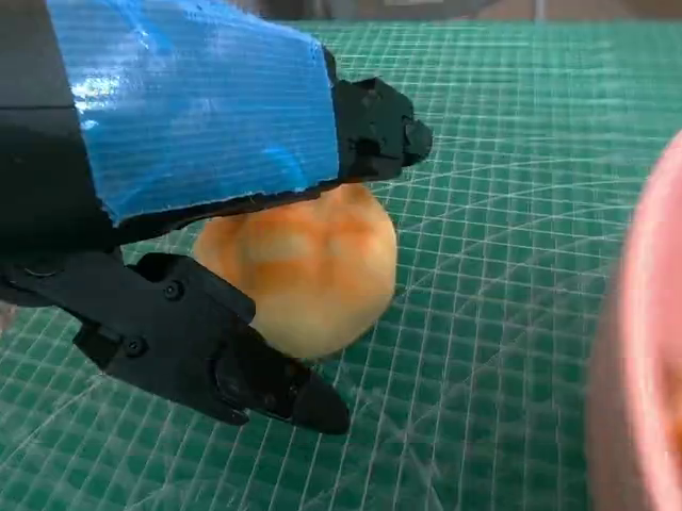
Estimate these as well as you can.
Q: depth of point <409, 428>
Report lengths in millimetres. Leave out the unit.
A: 145
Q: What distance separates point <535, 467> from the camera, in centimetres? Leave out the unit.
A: 13.3
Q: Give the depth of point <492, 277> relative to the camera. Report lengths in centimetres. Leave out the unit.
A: 17.6
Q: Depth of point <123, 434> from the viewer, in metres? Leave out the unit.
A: 0.157
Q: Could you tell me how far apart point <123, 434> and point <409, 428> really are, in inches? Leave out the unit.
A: 4.2
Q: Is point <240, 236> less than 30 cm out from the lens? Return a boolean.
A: true
